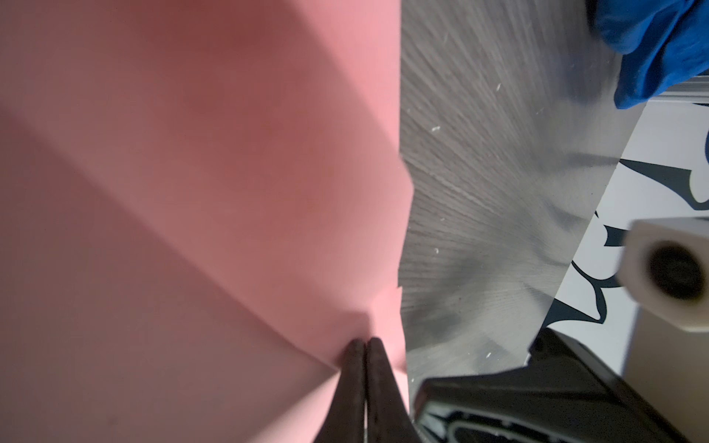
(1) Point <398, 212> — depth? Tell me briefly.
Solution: The distance from the camera to point <398, 212> is 8.8 cm.
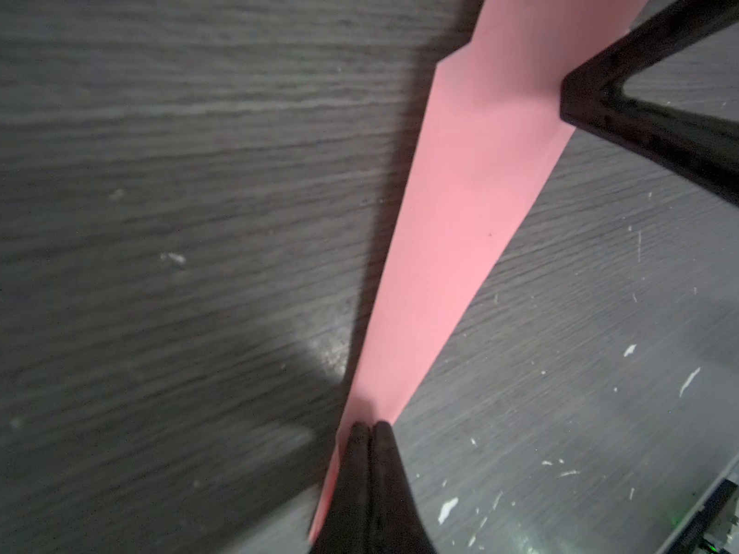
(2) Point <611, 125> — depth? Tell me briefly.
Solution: The distance from the camera to point <611, 125> is 8.8 cm.
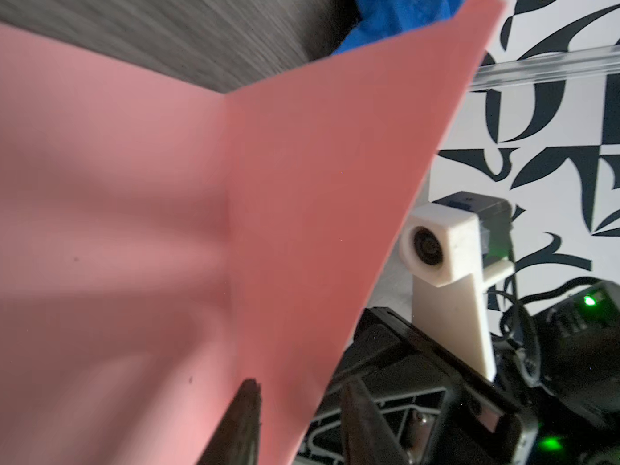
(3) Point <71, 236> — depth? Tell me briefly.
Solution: The distance from the camera to point <71, 236> is 6.7 cm.
